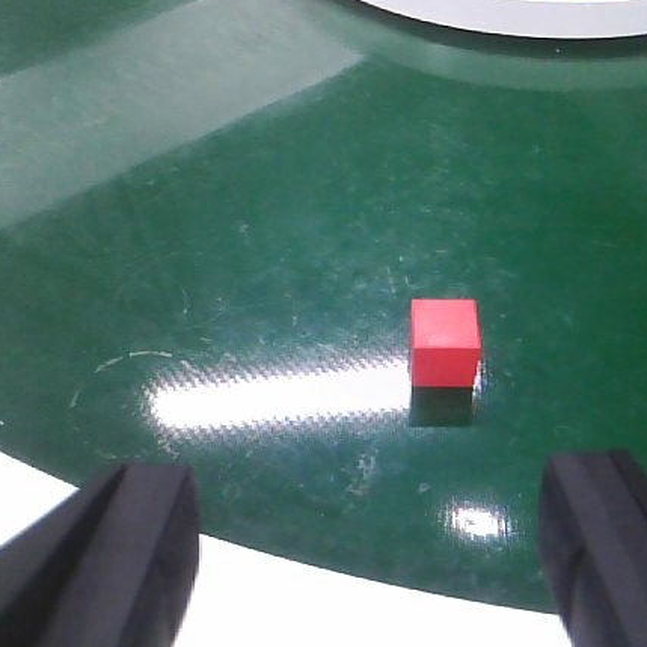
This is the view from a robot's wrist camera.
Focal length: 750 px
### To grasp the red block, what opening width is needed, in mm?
34

